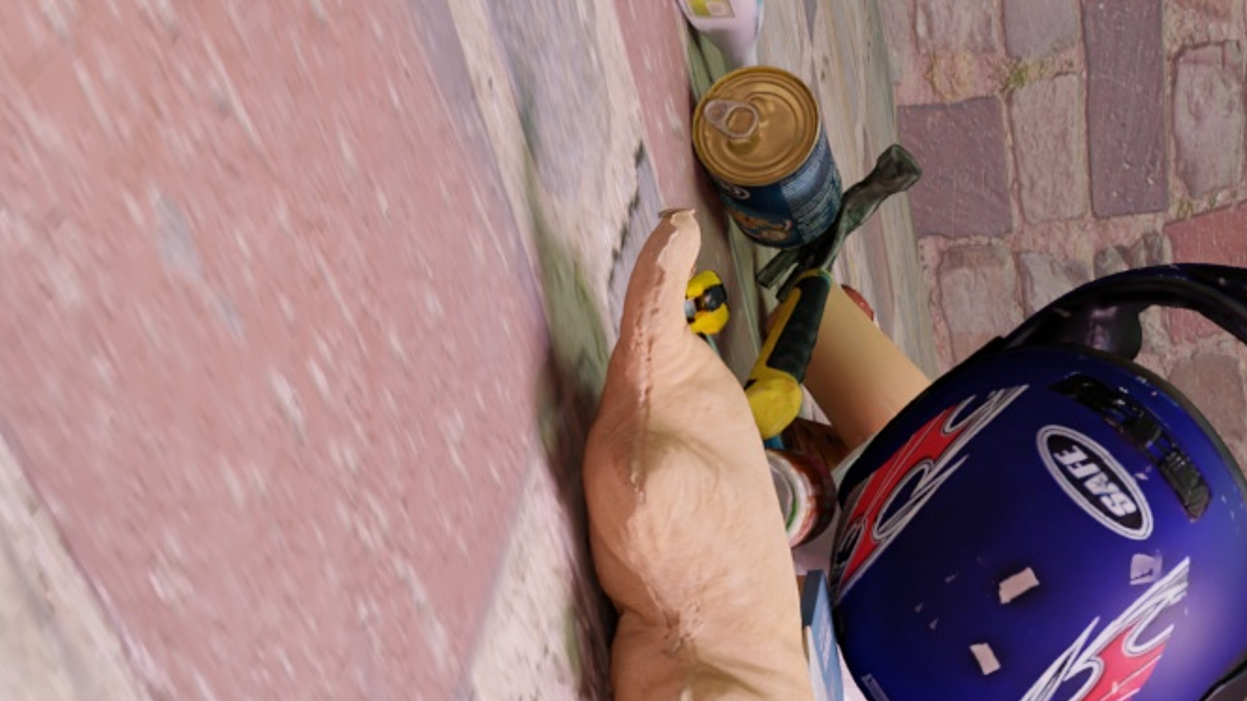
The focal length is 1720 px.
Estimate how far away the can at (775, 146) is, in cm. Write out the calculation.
Edges: (739, 68), (790, 247)
Physical size ≈ 11.3 cm
Size in pixels = sqrt((790 - 739)^2 + (247 - 68)^2) = 186 px
Distance from the camera = focal length * physical size / size in pixels = 1720 * 11.3 / 186 = 104.5 cm
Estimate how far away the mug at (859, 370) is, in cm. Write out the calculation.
Edges: (834, 286), (923, 391)
Physical size ≈ 9.6 cm
Size in pixels = sqrt((923 - 834)^2 + (391 - 286)^2) = 138 px
Distance from the camera = focal length * physical size / size in pixels = 1720 * 9.6 / 138 = 119.7 cm
